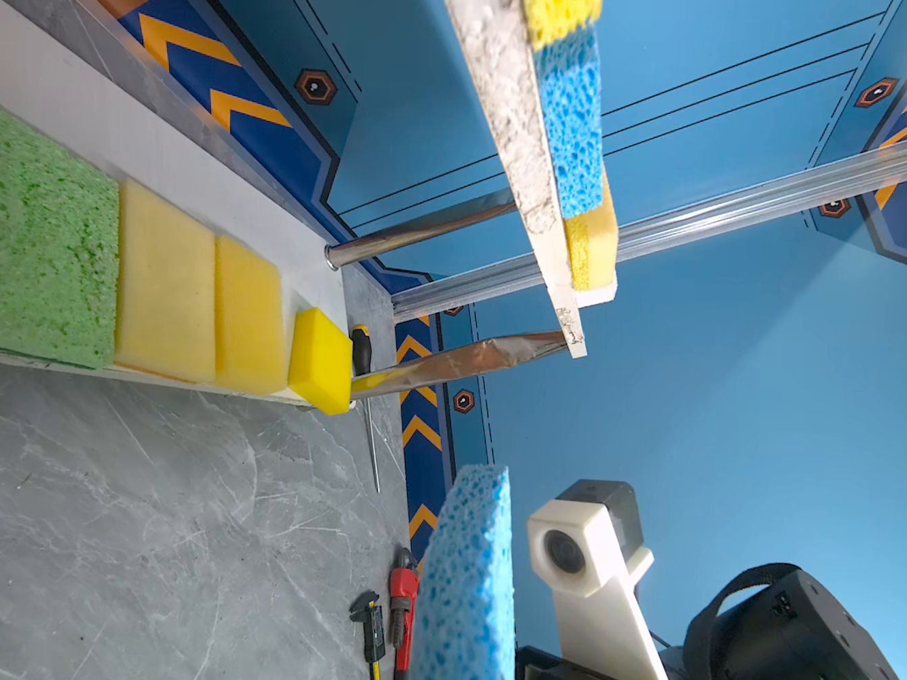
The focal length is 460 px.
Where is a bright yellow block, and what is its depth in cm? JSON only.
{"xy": [319, 362], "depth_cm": 45.9}
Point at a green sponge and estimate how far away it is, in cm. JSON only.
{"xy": [32, 238], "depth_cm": 24.1}
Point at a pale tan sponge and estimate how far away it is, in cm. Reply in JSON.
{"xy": [166, 281], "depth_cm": 31.2}
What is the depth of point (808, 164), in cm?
73.6
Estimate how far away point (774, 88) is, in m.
0.598
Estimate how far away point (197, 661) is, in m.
0.378
